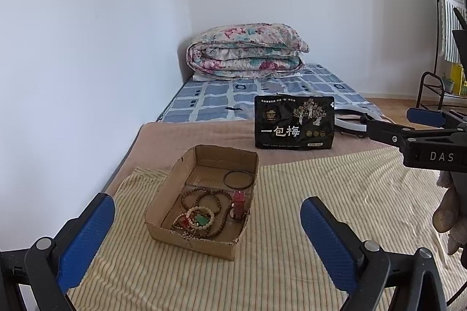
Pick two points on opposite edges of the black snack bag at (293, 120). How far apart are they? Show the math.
Real span ≈ 15.4 cm
Endpoints: (292, 150), (295, 95)
Span in pixels = sqrt((295 - 292)^2 + (150 - 95)^2) = 55 px
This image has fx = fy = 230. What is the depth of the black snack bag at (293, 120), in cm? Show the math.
Distance = focal length * real span / span in pixels = 230 * 15.4 / 55 = 64.4 cm
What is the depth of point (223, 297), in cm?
28.1
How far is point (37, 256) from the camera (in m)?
0.058
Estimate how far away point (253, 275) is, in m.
0.312
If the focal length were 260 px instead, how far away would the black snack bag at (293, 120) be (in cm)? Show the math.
Distance = focal length * real span / span in pixels = 260 * 15.4 / 55 = 72.8 cm
